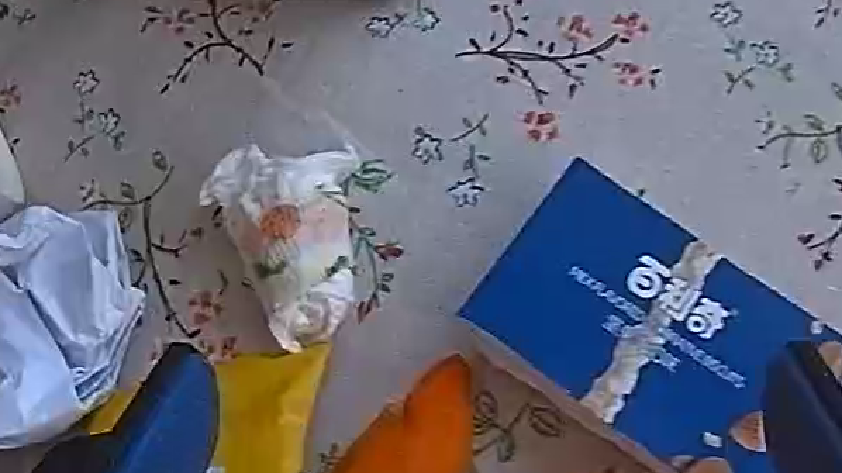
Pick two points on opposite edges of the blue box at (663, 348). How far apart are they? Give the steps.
Physical size ≈ 5.5 cm
Opposite edges: (605, 436), (726, 256)
Apparent size = √((726 - 605)² + (436 - 256)²) = 217 px
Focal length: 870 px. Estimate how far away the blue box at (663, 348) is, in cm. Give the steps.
Depth = focal length · physical size / apparent size = 870 · 5.5 / 217 = 22.1 cm
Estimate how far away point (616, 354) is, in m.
0.211
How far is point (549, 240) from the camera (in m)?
0.225
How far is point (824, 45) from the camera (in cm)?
26.3
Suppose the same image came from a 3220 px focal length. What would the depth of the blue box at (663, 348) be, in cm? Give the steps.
Depth = focal length · physical size / apparent size = 3220 · 5.5 / 217 = 81.6 cm
